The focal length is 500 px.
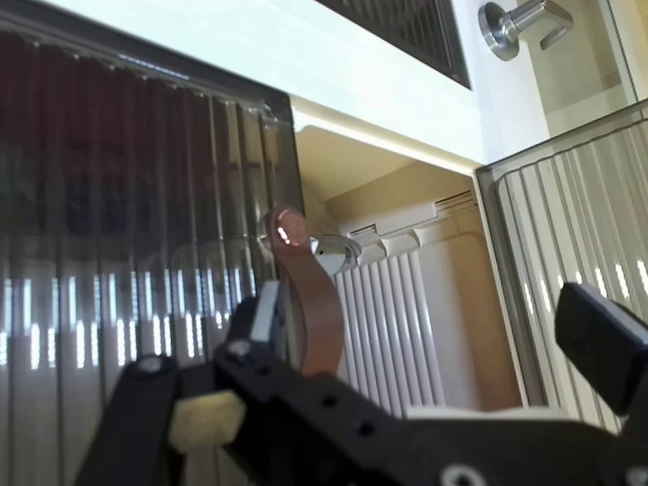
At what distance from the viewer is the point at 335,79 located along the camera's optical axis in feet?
0.818

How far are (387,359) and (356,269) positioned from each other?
90 mm

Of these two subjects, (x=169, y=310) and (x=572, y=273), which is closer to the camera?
(x=169, y=310)

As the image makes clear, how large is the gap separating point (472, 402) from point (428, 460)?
34.3 cm

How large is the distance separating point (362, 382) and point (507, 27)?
560mm

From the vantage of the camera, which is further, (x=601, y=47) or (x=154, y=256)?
(x=601, y=47)

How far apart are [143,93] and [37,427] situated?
0.117 metres

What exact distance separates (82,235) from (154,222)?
2.5 cm

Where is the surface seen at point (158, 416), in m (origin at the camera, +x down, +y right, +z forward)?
(0.032, -0.031, 0.092)

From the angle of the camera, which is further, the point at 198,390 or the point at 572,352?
the point at 572,352

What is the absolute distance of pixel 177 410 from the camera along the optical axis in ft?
0.319

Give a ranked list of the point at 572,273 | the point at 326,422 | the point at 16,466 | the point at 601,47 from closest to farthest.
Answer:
the point at 326,422 < the point at 16,466 < the point at 572,273 < the point at 601,47

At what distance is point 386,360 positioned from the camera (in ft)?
1.487

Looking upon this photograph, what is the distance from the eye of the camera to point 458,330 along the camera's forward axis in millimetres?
400

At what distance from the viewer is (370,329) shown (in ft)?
1.536

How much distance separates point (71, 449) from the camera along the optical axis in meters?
0.147

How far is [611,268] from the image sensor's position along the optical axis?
1.001 feet

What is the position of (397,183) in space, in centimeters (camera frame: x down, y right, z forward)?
(-5.2, 6.6, 43.9)

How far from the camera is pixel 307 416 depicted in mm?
87

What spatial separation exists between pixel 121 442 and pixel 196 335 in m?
0.092

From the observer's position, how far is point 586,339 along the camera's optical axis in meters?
0.142

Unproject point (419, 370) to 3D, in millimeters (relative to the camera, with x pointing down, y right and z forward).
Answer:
(111, 82, 427)

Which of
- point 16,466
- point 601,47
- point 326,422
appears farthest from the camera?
point 601,47
